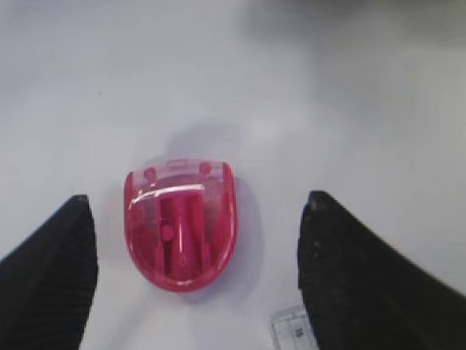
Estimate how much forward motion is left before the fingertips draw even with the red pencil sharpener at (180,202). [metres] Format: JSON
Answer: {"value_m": 0.030}
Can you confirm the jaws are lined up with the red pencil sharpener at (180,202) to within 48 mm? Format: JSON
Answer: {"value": true}
